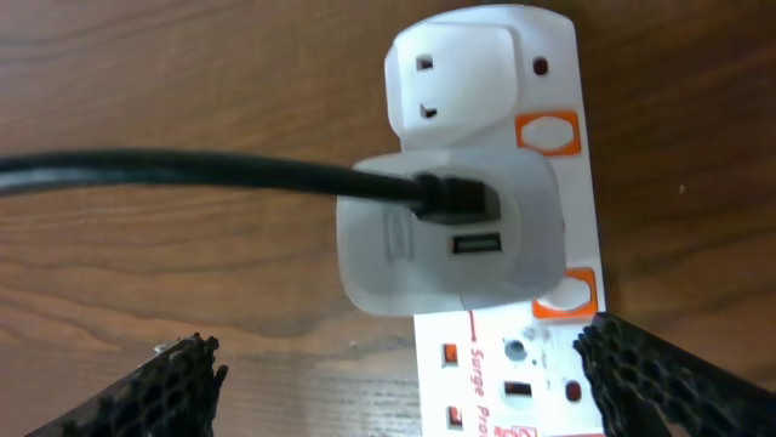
- Range to the white elongated power strip? In inches, please. Digits only.
= 5.2
- What up/down adjustment of the end effector, in its own frame, centers it on the white elongated power strip? In inches, please.
= down: 1.4
- Where is the white elongated power strip left-right relative to the gripper fingers, and how far? In inches, please.
= right: 1.6
